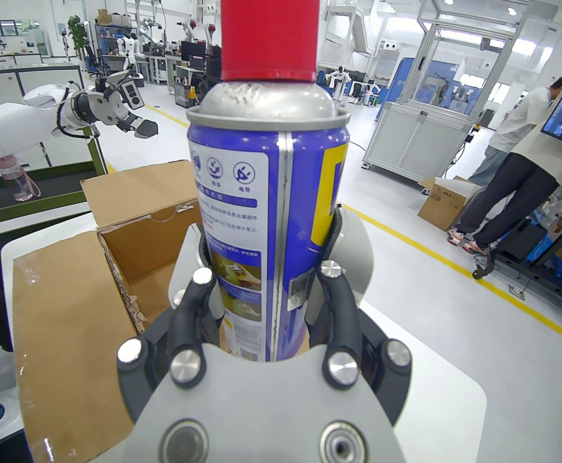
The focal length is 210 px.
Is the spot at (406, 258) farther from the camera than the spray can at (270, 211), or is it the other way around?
The spot at (406, 258).
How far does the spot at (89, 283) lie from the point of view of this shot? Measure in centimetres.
Roughly 27.2 centimetres.
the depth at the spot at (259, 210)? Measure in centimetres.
Its depth is about 7.5 centimetres.
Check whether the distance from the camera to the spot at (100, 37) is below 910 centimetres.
Yes
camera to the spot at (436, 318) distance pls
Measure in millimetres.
Its depth is about 1179 millimetres.
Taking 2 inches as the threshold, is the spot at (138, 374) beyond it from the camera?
Yes
